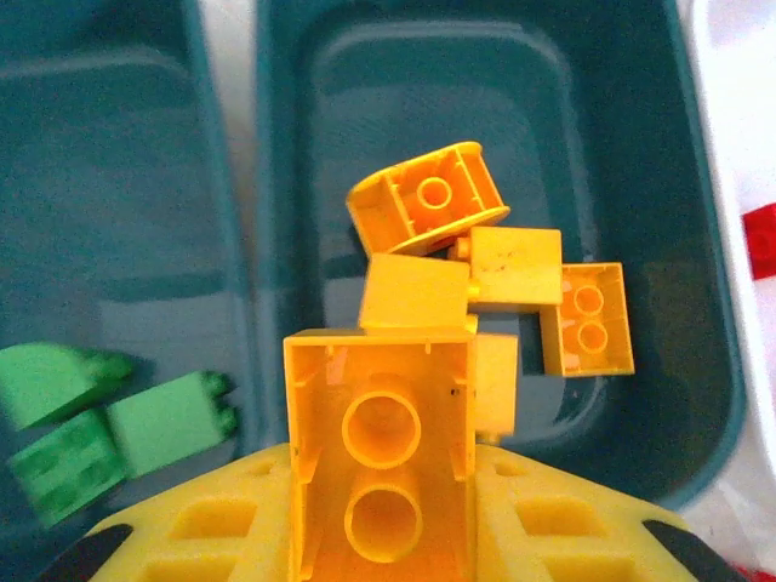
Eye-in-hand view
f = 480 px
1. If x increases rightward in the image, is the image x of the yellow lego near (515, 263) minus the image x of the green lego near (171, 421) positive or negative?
Positive
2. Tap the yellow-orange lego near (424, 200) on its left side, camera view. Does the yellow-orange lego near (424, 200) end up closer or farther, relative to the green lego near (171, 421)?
Farther
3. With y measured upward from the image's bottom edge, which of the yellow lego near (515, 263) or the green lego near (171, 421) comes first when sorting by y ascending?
The green lego
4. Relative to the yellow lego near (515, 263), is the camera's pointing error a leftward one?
Yes
